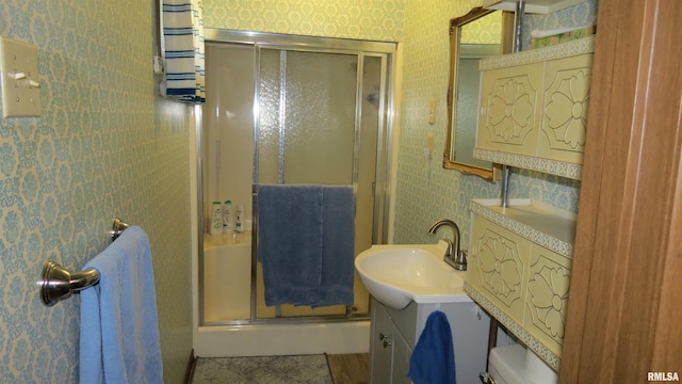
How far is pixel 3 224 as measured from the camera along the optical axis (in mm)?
672

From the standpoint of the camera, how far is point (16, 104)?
0.68m

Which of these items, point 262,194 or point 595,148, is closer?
point 595,148

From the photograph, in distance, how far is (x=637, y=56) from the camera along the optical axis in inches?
17.8

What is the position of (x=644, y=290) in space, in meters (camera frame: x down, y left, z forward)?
(0.10, -0.30, 0.46)

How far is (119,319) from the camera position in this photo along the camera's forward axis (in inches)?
37.2

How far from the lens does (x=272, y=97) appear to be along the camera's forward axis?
276 cm

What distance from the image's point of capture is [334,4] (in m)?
2.72

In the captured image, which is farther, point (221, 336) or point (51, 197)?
point (221, 336)

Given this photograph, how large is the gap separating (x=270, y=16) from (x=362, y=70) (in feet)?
2.10

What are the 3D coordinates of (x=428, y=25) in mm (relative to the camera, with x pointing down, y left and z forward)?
(-875, -462, 2389)

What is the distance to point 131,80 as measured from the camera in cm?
134

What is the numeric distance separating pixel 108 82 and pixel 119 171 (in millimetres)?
238

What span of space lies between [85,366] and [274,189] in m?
1.93

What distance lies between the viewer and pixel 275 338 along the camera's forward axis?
2.95 meters

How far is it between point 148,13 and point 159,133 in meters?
0.43

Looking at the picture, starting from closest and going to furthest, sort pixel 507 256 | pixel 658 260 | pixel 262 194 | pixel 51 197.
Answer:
1. pixel 658 260
2. pixel 51 197
3. pixel 507 256
4. pixel 262 194

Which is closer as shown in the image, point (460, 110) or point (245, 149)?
point (460, 110)

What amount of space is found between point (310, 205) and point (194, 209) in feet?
2.31

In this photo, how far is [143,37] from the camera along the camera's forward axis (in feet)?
4.81

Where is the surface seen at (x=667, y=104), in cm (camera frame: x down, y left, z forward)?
(-8, -30, 42)

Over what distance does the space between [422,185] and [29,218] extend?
1.97 m

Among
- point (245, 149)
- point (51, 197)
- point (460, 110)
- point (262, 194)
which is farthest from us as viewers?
point (245, 149)
